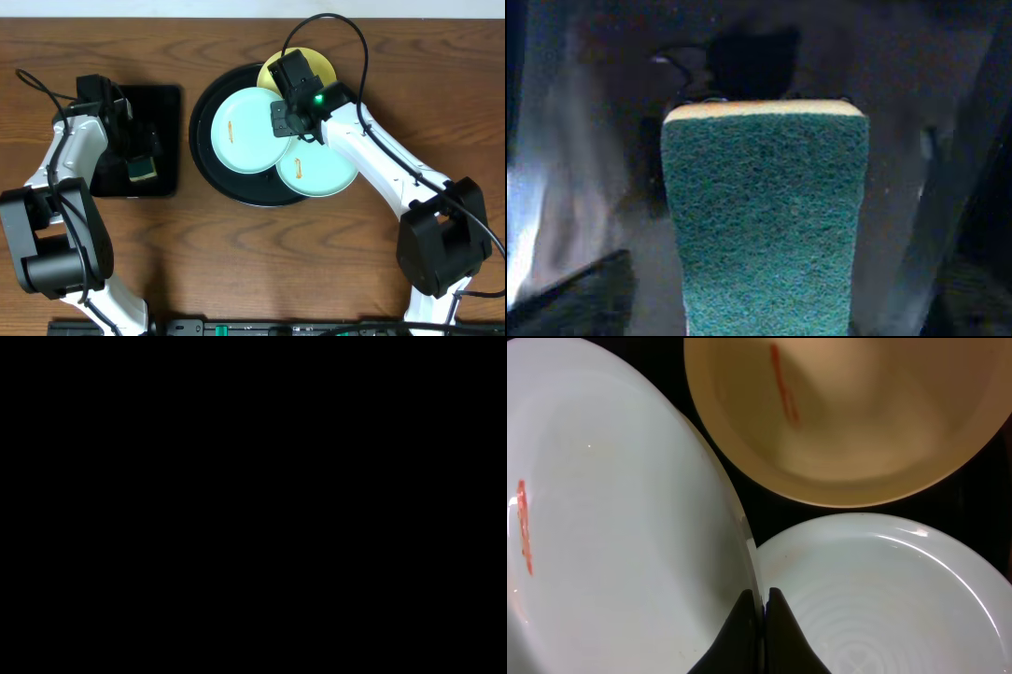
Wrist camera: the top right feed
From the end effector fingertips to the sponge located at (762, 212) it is 2.1 cm.
